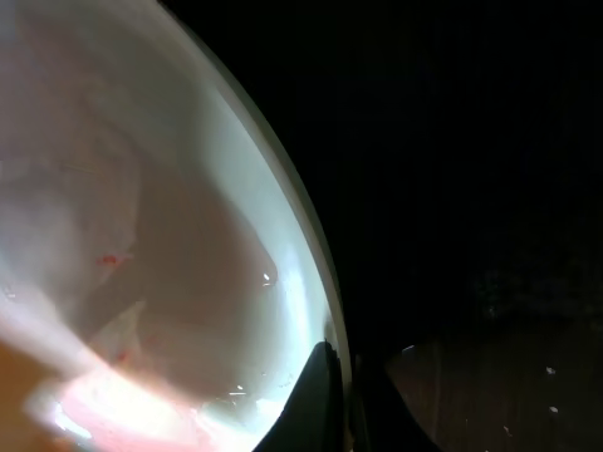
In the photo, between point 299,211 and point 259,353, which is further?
point 259,353

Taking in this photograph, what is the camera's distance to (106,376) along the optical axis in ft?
0.45

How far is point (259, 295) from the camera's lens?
100 mm

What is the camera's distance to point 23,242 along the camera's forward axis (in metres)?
0.13

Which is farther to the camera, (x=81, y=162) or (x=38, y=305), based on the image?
(x=38, y=305)

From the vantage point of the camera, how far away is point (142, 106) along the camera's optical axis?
91mm

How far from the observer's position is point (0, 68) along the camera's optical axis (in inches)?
3.94

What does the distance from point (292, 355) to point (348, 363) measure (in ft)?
0.06

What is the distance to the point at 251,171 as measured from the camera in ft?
0.29

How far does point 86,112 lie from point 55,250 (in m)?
0.05

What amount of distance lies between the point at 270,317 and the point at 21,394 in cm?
10.9

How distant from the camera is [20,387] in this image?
0.15 m

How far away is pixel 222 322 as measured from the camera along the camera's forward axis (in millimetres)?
109

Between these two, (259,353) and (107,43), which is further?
(259,353)

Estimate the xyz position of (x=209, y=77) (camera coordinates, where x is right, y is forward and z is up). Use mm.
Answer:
(-18, 82, 30)

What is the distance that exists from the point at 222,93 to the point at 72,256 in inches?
2.81

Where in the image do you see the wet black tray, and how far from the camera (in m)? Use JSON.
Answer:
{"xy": [538, 188], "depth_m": 0.069}

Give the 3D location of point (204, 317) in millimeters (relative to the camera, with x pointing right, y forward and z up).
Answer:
(-26, 110, -24)
